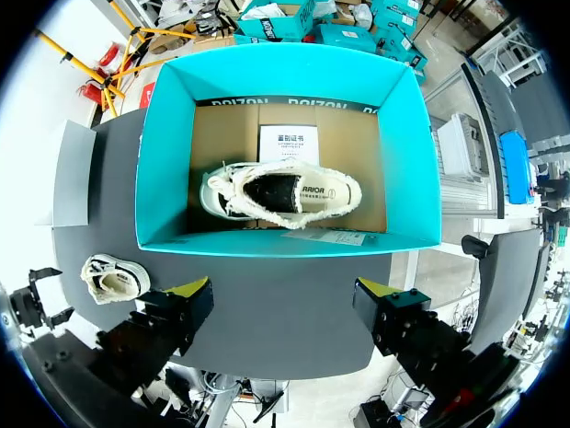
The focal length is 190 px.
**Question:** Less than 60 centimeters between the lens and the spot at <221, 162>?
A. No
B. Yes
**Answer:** B

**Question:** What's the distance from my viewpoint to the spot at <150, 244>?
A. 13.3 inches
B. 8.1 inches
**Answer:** B

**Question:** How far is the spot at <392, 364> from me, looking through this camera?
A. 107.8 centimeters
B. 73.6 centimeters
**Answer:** A

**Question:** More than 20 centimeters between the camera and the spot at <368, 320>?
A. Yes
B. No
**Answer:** B

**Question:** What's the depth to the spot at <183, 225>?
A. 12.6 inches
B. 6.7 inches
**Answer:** A

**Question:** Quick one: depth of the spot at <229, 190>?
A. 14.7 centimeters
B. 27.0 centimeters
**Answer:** B

